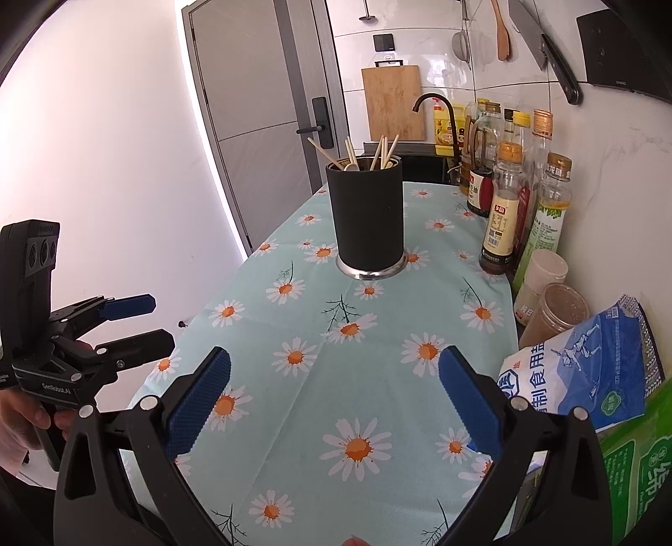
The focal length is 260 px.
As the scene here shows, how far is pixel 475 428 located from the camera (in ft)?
0.228

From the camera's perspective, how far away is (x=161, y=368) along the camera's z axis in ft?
0.991

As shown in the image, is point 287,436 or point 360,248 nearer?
point 287,436

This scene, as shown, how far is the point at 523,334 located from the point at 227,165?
1733 mm

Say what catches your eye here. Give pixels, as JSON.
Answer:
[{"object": "blue-white salt bag", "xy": [588, 374]}]

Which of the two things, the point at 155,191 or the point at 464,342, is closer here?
the point at 464,342

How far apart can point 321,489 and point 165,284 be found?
60.45 inches

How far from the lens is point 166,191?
1.224 meters

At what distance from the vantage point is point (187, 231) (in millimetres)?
1429

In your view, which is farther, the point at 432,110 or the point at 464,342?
the point at 432,110

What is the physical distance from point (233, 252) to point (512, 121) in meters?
1.868

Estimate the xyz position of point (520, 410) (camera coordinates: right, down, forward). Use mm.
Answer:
(61, 43, 59)

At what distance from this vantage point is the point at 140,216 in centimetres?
109.6

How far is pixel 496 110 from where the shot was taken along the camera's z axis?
0.364 m

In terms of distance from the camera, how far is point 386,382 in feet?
0.835

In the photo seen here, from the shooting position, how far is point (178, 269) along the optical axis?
140.6 cm

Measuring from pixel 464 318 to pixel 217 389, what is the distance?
0.300m

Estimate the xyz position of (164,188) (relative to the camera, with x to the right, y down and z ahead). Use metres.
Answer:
(-0.990, -0.528, 1.207)
